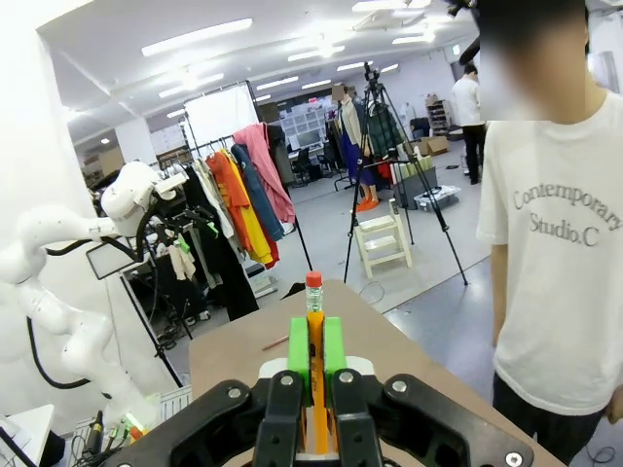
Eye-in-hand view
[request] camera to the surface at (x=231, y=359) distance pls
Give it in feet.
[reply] 3.4
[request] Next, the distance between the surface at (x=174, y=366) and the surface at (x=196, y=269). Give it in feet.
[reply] 3.2
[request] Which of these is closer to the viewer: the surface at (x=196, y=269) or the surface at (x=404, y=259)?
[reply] surface at (x=196, y=269)
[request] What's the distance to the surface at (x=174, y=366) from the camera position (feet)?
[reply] 8.5
